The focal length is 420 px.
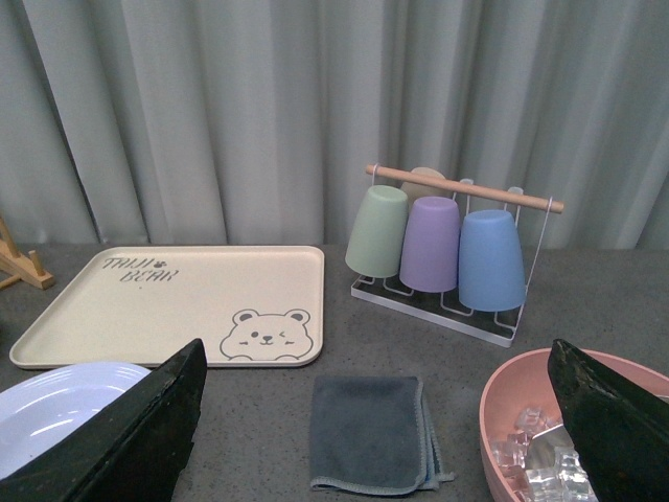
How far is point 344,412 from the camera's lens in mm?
424

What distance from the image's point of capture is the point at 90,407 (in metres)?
0.43

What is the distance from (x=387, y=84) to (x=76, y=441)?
0.64 meters

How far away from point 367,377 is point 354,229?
0.656 feet

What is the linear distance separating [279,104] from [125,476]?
0.61 m

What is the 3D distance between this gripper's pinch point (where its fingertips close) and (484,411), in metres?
0.27

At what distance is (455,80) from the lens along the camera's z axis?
2.042ft

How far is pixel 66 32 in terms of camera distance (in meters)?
0.56

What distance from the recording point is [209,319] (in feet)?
1.86

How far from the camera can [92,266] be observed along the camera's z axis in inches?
26.64

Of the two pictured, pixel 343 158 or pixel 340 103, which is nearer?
pixel 340 103

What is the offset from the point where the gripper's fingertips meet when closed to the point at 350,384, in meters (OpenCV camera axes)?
(0.009, 0.116, 0.351)

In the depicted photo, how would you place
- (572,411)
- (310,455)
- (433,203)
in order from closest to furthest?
1. (572,411)
2. (310,455)
3. (433,203)

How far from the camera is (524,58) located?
59.8 cm

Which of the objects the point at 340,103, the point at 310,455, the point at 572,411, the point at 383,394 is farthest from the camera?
the point at 340,103

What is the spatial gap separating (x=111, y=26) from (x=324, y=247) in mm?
455

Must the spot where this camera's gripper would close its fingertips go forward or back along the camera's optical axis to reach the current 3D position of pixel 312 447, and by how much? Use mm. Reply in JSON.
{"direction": "forward", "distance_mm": 294}

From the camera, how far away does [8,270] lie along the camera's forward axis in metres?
0.66

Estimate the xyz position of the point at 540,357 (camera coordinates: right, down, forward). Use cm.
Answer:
(18.4, 9.0, 37.0)

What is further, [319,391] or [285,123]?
[285,123]

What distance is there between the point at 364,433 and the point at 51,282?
0.54 metres

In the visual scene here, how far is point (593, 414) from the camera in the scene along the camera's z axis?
0.279 ft

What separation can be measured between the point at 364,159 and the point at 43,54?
1.565 ft

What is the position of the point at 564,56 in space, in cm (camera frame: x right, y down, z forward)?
(34.9, -30.3, 62.6)

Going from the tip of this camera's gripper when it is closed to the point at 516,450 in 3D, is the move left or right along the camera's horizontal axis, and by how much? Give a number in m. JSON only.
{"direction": "right", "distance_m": 0.147}

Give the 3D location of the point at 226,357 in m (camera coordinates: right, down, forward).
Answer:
(-0.132, 0.122, 0.504)

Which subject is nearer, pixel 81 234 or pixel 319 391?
pixel 319 391
